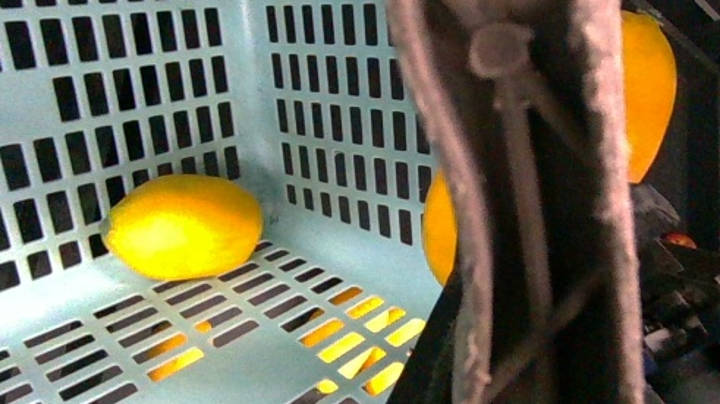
Query: Is the lemon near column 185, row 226 too wide relative to a 10cm gripper opening?
(A) No
(B) Yes
Result: A
Query: Considering only the vertical axis of the image, is the lemon down or up from the light blue basket near column 179, row 13?
(A) up
(B) down
Result: B
Query: If the camera stays put, does the light blue basket near column 179, row 13 need to go right or left to end up horizontally centred?
(A) right
(B) left
Result: A
Query: To get the lemon to the horizontal middle of the wrist-camera image, which way does it need to be moved sideways?
(A) right
(B) left
Result: A
